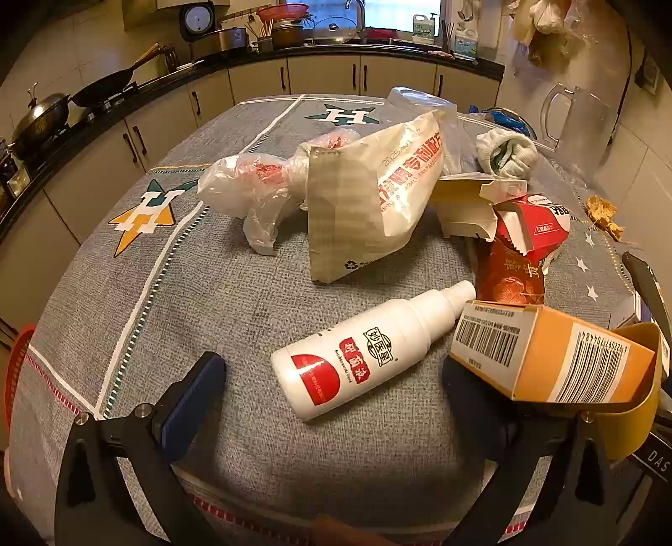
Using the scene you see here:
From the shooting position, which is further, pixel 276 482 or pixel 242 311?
pixel 242 311

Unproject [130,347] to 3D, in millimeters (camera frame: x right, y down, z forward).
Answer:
(-117, 40, 111)

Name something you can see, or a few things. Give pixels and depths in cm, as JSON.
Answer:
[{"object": "bench", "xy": [177, 294], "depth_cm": 13.3}]

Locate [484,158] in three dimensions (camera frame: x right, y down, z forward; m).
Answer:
(0.148, -0.117, 0.201)

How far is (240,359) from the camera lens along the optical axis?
0.112m

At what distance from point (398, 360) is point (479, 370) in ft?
0.101

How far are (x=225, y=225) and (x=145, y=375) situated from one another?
0.112 meters

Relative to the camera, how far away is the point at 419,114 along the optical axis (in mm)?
138

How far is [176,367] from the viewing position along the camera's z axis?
10.7 cm

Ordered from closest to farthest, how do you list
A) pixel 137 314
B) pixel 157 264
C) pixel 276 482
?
pixel 276 482, pixel 137 314, pixel 157 264

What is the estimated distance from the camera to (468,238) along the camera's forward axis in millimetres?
157

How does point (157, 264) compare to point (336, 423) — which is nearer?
point (336, 423)

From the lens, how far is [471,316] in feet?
0.288

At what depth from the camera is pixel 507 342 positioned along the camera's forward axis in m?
0.060

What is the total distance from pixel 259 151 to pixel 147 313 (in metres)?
0.192

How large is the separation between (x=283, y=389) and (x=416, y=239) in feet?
0.400

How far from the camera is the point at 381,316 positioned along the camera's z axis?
3.81 inches

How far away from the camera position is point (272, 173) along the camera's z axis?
0.432 ft
